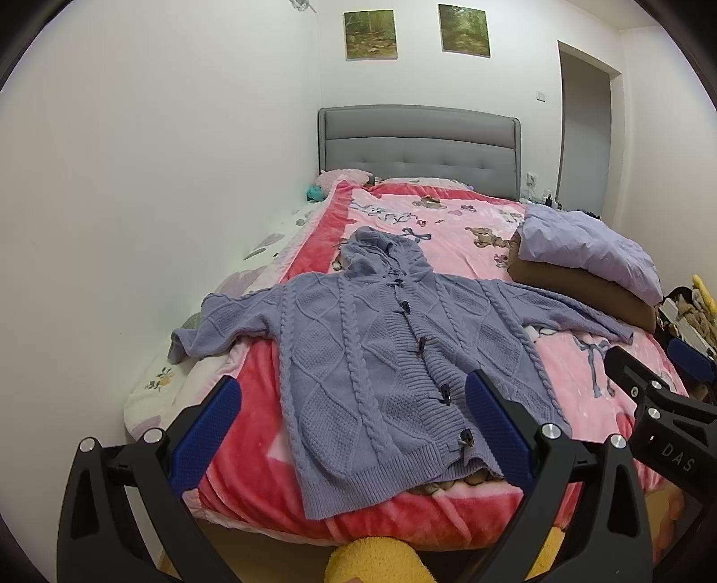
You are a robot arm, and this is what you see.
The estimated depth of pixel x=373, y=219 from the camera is 1.21 metres.
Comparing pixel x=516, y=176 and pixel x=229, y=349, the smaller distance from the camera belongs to pixel x=229, y=349.
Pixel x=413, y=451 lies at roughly 0.34 metres from the camera.
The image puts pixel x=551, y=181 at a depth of 1.76 metres.
